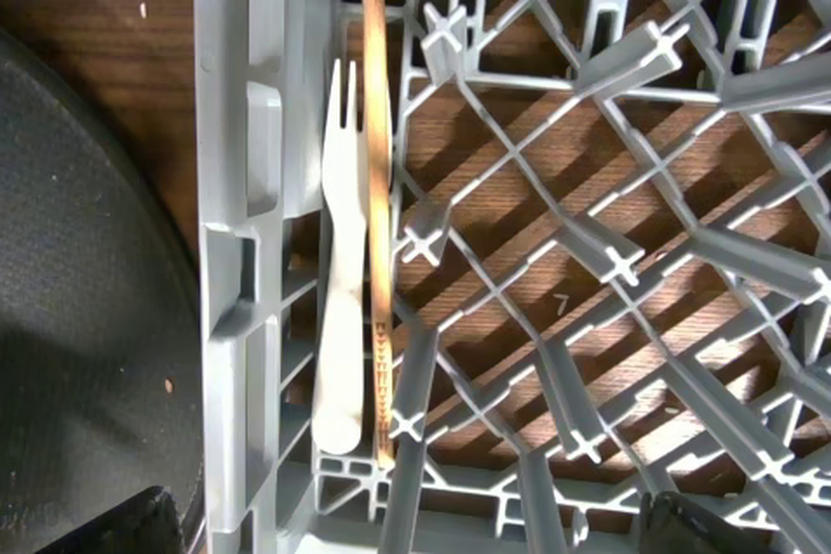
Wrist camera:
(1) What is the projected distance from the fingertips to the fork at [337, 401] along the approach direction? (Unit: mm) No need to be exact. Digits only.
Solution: 138
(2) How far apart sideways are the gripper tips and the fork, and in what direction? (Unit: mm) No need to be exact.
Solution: 33 to the left
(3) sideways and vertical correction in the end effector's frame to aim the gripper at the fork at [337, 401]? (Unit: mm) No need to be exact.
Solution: 33 to the left, then 68 down
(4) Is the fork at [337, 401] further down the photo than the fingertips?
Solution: no
